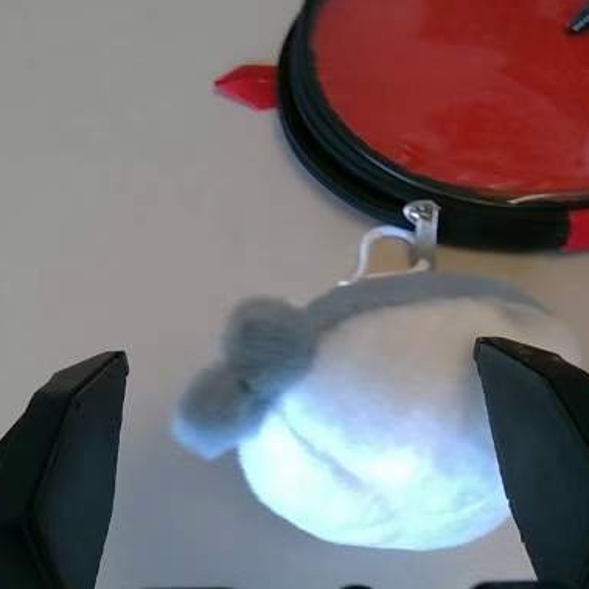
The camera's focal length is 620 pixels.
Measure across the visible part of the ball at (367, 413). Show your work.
Physical size ≈ 6.7 cm
Endpoints: (305, 530), (442, 272)
Size in the image = √((442 - 305)² + (530 - 272)²) = 292 px
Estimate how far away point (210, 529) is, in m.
0.187
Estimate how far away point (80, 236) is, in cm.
24.1
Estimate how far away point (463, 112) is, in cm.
24.5
